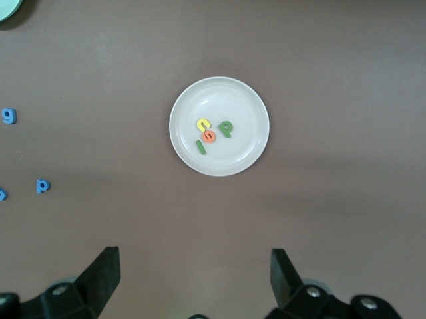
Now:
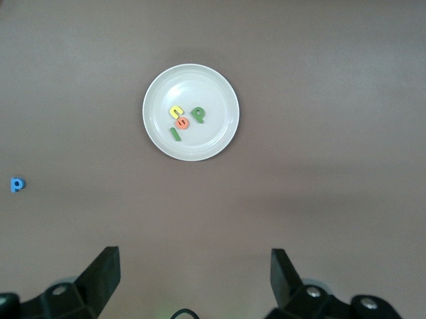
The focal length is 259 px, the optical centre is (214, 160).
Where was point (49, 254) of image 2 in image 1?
[69, 256]
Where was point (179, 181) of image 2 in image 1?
[201, 194]
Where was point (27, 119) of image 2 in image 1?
[55, 123]
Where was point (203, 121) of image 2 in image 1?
[230, 136]
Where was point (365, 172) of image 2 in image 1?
[398, 199]
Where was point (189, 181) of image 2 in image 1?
[211, 195]
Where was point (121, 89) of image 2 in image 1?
[149, 98]
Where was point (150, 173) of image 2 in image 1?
[173, 185]
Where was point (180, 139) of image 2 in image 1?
[206, 153]
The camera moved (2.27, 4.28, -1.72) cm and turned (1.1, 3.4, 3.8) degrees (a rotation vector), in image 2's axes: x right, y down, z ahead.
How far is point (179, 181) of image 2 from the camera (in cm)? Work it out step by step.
In image 1: (201, 194)
Lens distortion: small
With the camera's turn undone = (201, 194) rotated by (-1.1, -3.4, -3.8) degrees = (188, 201)
Disparity in y = 201 - 181 = 20 px
Pixels from centre = 201 - 160 = 41 px
Depth = (focal length * move down - pixels from centre * move ahead) / disparity = (259 * 4.28 - 41 * (-1.72)) / 20 = (1108.52 - (-70.52)) / 20 = 1179.04 / 20 = 59.0 cm
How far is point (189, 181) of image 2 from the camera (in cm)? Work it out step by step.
In image 1: (211, 195)
Lens distortion: small
With the camera's turn undone = (211, 195) rotated by (-1.1, -3.4, -3.8) degrees = (198, 201)
Disparity in y = 201 - 181 = 20 px
Pixels from centre = 201 - 160 = 41 px
Depth = (focal length * move down - pixels from centre * move ahead) / disparity = (259 * 4.28 - 41 * (-1.72)) / 20 = (1108.52 - (-70.52)) / 20 = 1179.04 / 20 = 59.0 cm
